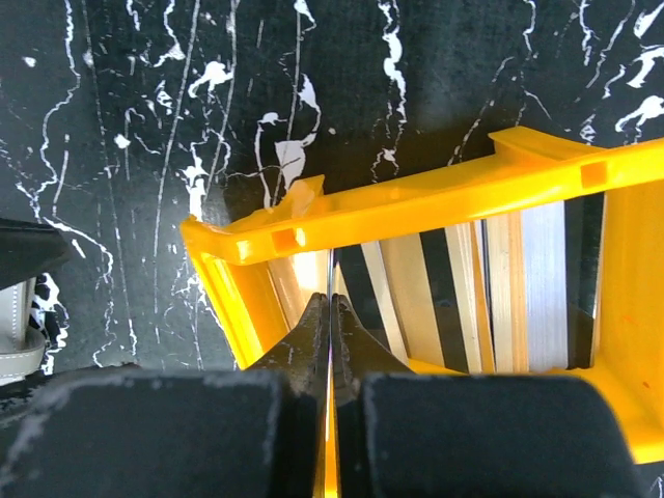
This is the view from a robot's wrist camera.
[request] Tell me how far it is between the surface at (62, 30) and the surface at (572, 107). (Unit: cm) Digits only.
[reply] 22.3
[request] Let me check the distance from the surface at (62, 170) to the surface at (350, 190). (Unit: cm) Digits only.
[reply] 14.1
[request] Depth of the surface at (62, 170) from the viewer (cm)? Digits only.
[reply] 19.6
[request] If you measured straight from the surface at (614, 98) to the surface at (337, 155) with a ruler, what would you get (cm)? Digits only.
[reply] 12.2
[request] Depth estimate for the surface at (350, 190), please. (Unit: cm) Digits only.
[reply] 18.8
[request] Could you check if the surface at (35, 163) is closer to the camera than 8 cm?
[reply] No.
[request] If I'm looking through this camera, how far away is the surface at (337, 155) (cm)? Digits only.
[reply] 18.8
